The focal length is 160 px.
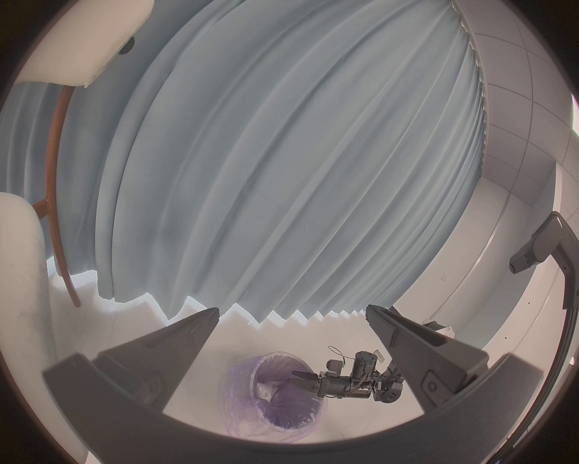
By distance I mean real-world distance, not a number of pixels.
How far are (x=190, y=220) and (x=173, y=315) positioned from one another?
1.248 feet

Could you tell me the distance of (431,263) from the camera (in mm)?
1758

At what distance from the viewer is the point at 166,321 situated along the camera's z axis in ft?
1.420

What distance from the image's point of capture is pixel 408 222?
2.600 ft

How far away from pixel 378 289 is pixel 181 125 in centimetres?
160.7

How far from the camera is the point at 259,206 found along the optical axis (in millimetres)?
446

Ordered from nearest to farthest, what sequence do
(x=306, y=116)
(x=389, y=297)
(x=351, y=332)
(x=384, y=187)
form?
1. (x=306, y=116)
2. (x=384, y=187)
3. (x=351, y=332)
4. (x=389, y=297)

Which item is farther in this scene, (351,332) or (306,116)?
(351,332)

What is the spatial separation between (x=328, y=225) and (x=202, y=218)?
15.75 inches

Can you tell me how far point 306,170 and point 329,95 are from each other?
23.3 centimetres

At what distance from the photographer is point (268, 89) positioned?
0.888ft

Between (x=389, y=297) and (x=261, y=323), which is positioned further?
(x=389, y=297)

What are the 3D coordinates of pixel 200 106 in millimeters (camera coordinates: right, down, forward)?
(-186, -266, 247)

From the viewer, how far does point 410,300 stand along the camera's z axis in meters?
1.853

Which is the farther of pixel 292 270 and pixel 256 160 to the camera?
pixel 292 270

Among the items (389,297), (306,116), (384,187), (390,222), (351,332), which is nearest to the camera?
(306,116)

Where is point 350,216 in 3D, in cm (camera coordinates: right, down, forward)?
(25.6, -6.5, 61.9)

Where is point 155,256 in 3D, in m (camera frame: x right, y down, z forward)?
(-0.416, 0.076, 0.395)

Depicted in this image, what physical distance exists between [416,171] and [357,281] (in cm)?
71.3

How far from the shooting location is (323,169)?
405mm

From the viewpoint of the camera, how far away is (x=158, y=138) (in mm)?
207

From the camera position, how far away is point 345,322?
1.132 meters

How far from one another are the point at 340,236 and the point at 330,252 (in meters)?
0.085
